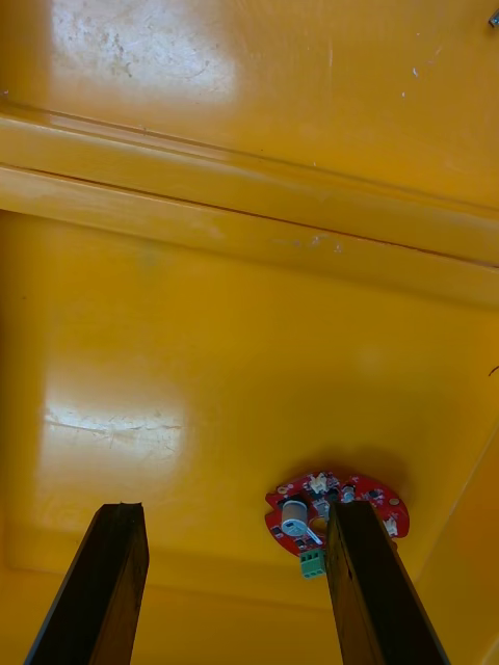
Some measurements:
Prompt: is the camera less than 20 centimetres away from the plastic yellow bin at (208, 364)
Response: No

Prompt: Checking: how far is the point at (190, 225) from my camera right now?
Response: Roughly 14.4 centimetres

Prompt: Relative to the camera, is the point at (35, 354) farther off than the point at (213, 85)?
Response: Yes

Prompt: Quick one: depth of the spare red board at (308, 510)?
Response: Roughly 26.3 centimetres

Prompt: Depth of the point at (135, 229) from the viewer?
Response: Roughly 14.5 centimetres

Prompt: How far away does the point at (88, 406) sit from the point where this was shot?
Response: Roughly 24.7 centimetres

